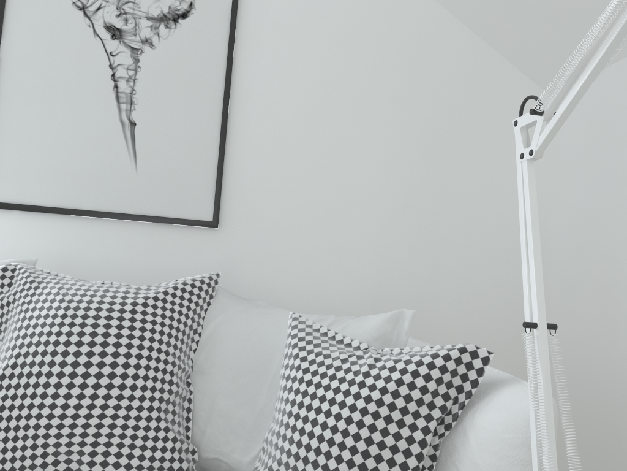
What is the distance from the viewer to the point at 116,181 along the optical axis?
1696 millimetres

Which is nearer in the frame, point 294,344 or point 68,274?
point 294,344

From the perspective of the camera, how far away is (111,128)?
170 centimetres

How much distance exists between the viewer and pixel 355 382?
95 centimetres

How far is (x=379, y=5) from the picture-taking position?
1.89m

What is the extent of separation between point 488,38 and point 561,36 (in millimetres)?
281

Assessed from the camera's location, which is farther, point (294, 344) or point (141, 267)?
point (141, 267)

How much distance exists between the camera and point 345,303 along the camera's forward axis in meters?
1.81

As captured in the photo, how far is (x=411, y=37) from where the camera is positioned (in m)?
1.90

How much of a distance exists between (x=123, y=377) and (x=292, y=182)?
89cm

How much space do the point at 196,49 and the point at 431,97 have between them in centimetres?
81

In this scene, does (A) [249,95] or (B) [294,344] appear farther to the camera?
(A) [249,95]

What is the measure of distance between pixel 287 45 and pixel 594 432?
1.54m

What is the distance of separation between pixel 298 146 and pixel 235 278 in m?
0.48

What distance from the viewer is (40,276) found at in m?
1.30

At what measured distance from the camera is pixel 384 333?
1.19m

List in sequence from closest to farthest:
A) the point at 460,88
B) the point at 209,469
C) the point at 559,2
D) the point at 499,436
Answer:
the point at 499,436, the point at 209,469, the point at 559,2, the point at 460,88

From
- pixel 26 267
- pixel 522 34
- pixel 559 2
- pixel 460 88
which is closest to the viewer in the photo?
pixel 26 267

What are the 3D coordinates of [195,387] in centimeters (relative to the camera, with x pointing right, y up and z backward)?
(-27, -35, -125)

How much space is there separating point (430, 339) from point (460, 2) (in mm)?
1152

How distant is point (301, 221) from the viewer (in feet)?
5.90

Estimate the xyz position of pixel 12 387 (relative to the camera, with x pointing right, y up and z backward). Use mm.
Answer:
(-599, -301, -1080)

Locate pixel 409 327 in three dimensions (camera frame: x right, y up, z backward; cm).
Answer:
(21, -20, -119)
